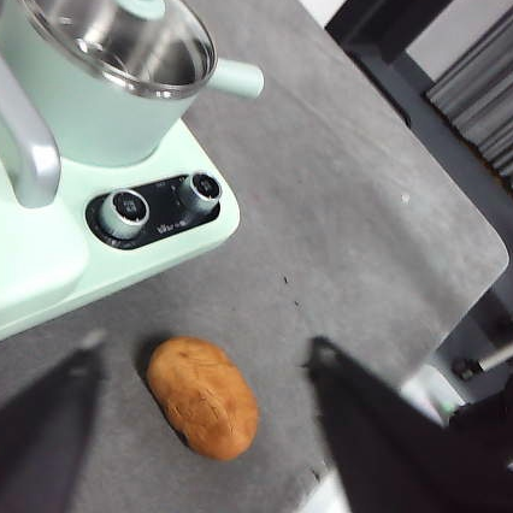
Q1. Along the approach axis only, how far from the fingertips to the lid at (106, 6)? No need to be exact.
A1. 31 centimetres

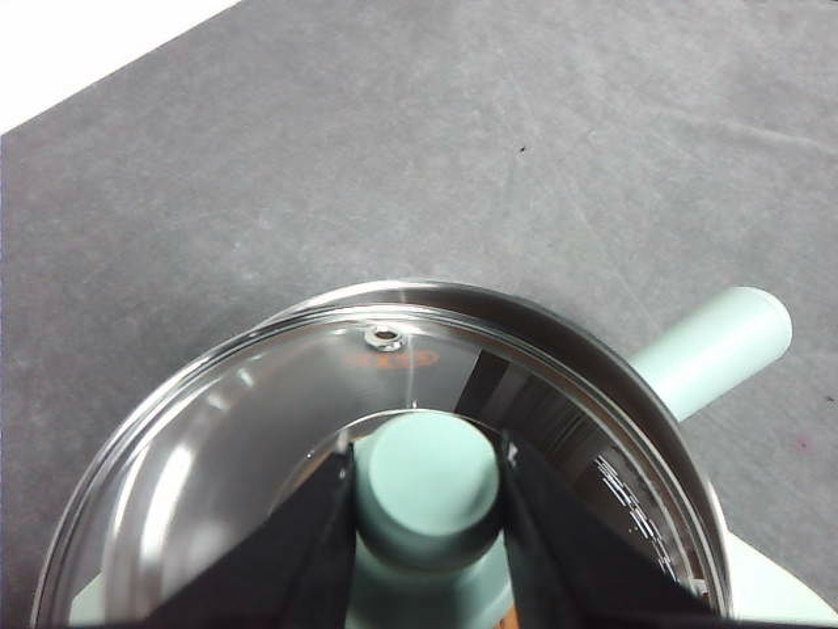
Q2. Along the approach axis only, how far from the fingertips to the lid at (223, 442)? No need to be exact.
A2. 4 centimetres

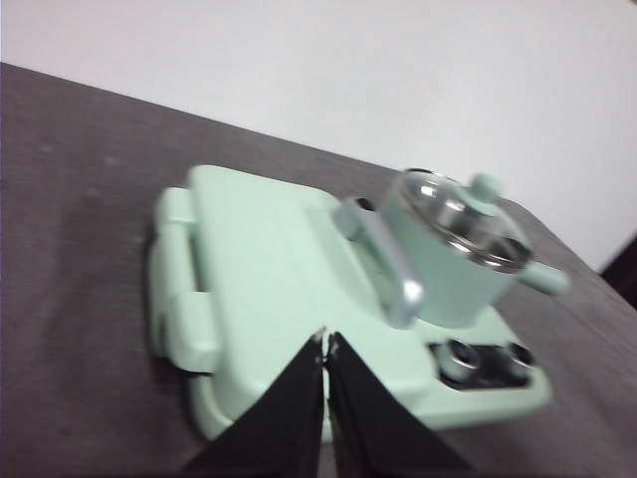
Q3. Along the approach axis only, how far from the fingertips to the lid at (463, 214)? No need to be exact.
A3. 32 centimetres

